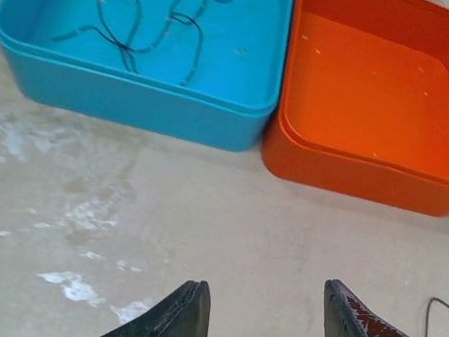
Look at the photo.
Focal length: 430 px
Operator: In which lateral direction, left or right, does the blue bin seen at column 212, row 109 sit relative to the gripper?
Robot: That's left.
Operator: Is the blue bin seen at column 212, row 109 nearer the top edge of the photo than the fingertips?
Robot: Yes.
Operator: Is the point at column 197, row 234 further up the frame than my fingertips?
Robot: Yes.
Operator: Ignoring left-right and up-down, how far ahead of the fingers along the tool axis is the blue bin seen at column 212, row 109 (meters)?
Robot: About 0.171 metres along the axis.
